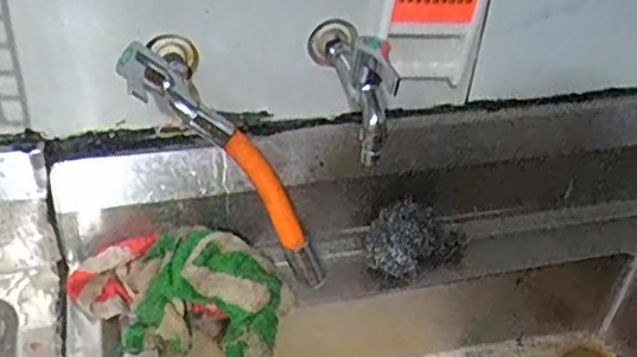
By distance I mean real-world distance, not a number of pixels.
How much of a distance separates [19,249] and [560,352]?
24.04 inches

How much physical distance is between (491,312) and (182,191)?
1.254 feet

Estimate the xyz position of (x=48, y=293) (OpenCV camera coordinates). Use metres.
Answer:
(-0.252, 0.107, 0.635)

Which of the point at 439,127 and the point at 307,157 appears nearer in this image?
the point at 307,157

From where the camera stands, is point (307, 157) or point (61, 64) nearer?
point (61, 64)

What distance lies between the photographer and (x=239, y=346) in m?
0.63

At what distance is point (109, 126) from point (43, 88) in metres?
0.07

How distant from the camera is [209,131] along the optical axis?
556 mm

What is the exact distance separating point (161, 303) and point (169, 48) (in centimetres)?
22.8

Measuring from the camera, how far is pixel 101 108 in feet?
2.03

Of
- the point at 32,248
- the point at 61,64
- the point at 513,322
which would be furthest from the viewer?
the point at 513,322

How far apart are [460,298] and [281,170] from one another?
26.7cm

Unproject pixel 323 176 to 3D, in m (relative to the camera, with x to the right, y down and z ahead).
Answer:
(0.005, -0.002, 0.673)

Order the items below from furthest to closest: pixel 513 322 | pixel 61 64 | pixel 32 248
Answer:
pixel 513 322
pixel 32 248
pixel 61 64

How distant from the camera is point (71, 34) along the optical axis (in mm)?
565

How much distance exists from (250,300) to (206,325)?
100mm

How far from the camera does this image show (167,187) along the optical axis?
643 mm

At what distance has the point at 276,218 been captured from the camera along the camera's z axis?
1.940ft

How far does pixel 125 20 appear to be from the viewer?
0.58m

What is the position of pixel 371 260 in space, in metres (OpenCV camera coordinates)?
(0.053, 0.082, 0.679)

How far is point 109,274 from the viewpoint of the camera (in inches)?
25.04

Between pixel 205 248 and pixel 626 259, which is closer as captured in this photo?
pixel 205 248

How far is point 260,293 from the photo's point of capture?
605mm
